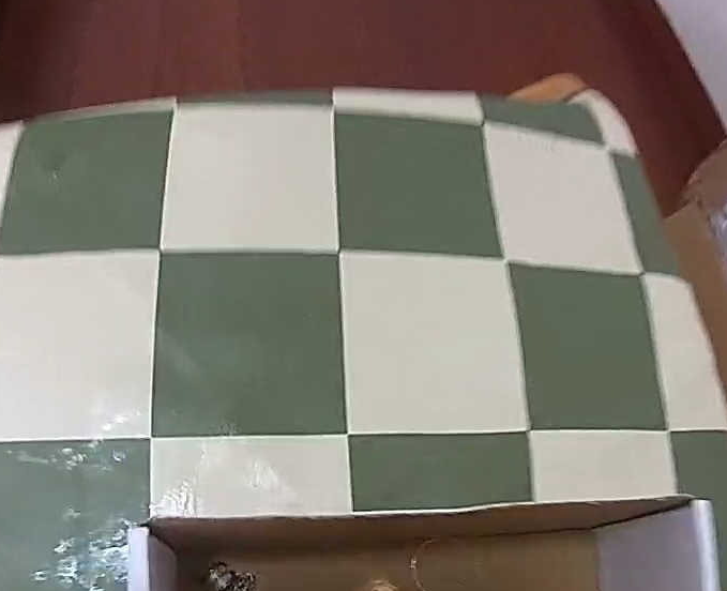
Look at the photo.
Which lies at the greater depth: pixel x=336, y=220 or pixel x=709, y=80? Reply in plain English. Out of pixel x=336, y=220 and pixel x=709, y=80, the one further from the camera is pixel x=709, y=80.
Straight-line distance, pixel x=336, y=220 to pixel x=709, y=80? Reply in plain English. Pixel x=336, y=220 and pixel x=709, y=80 sit about 0.945 m from each other.
Tell me how far it is between pixel x=663, y=484 and pixel x=69, y=428. Reply in plain English. The Euclidean distance from pixel x=663, y=484 to pixel x=69, y=428 measures 0.246 m.
How far away does pixel x=682, y=346 sit from the point where this was shot? Reply in plain English. Measured from the camera, pixel x=682, y=346 is 0.291 m away.
How far would I have to move to get from pixel x=514, y=90 to pixel x=682, y=346 in a straight line? Reply in plain English. The estimated distance from pixel x=682, y=346 to pixel x=514, y=90 is 0.747 m.
